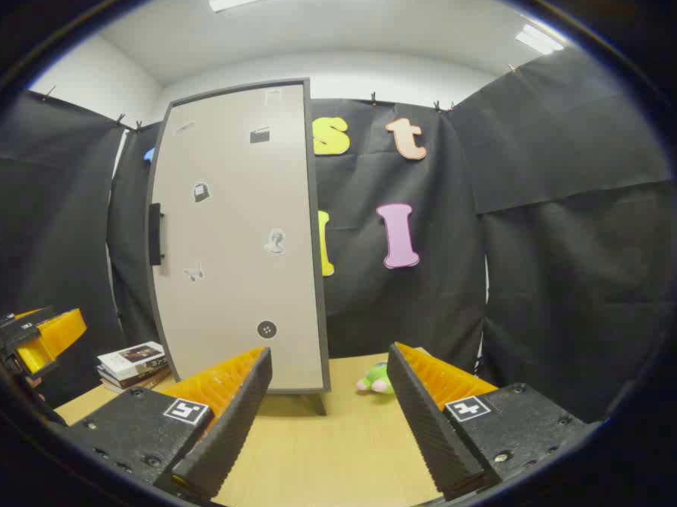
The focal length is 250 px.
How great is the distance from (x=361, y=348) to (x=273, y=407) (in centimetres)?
56.1

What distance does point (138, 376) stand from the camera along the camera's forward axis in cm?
46.7

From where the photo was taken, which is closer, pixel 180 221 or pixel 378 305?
pixel 180 221

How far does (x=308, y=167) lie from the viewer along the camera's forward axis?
0.430m

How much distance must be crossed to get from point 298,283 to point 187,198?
0.304 meters

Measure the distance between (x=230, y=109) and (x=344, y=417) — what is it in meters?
0.904

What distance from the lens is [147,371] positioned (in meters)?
0.507

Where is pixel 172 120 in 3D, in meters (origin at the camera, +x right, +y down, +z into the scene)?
(-0.399, -0.375, 0.400)

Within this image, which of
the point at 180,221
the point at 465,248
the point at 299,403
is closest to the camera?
the point at 180,221

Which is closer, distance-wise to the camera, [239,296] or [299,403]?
[239,296]

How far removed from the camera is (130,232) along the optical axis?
2.652 ft

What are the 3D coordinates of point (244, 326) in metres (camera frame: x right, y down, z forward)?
(-0.180, 0.161, 0.421)

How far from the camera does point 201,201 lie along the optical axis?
414 mm

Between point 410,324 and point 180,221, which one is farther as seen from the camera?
point 410,324

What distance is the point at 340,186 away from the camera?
40.64 inches

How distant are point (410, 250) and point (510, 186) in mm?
545

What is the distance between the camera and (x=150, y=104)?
966 mm

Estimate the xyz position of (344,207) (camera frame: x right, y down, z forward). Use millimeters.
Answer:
(28, -227, 1026)

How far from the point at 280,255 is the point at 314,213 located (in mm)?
106

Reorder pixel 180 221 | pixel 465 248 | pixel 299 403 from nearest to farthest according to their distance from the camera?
pixel 180 221 → pixel 299 403 → pixel 465 248

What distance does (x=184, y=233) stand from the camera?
0.412m

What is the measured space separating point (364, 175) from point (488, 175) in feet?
1.870

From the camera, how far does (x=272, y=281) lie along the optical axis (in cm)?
42.4
